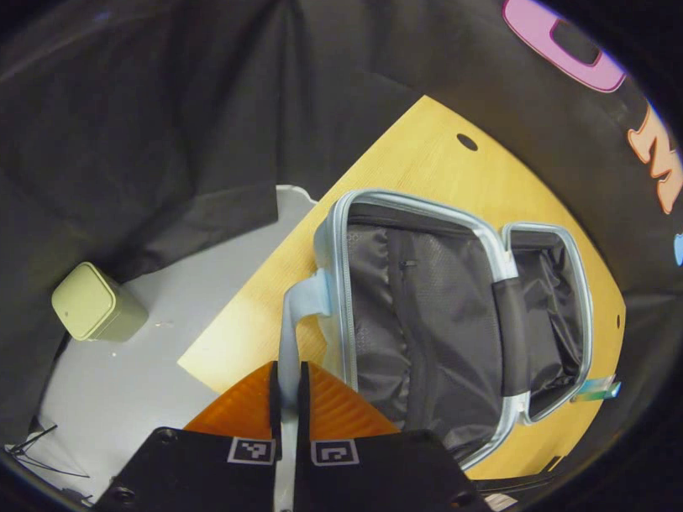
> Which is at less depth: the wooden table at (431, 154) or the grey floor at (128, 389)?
wooden table
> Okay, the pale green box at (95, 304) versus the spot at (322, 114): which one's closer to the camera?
pale green box at (95, 304)
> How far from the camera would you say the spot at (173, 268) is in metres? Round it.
0.82
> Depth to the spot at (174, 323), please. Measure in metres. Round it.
0.75
